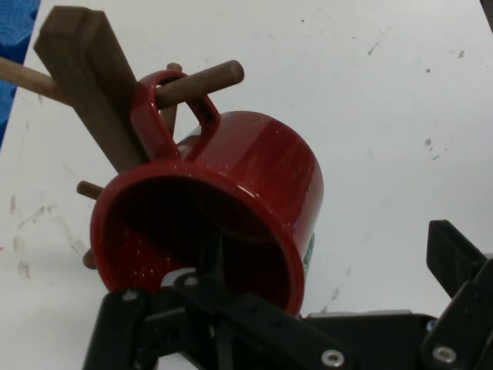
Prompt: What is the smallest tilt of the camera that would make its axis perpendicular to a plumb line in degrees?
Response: 60

